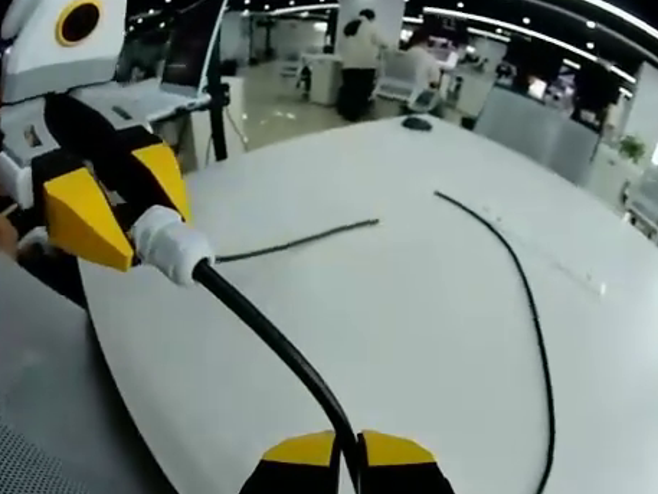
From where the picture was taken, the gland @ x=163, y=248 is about 9.3cm away.
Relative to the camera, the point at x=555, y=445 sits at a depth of 18.9cm.
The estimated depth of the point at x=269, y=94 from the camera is 432.2cm.
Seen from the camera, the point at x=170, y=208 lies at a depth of 11.7cm.
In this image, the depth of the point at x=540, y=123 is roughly 82.8cm.
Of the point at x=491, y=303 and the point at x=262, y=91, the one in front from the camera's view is the point at x=491, y=303.
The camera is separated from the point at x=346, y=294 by 34.1cm.
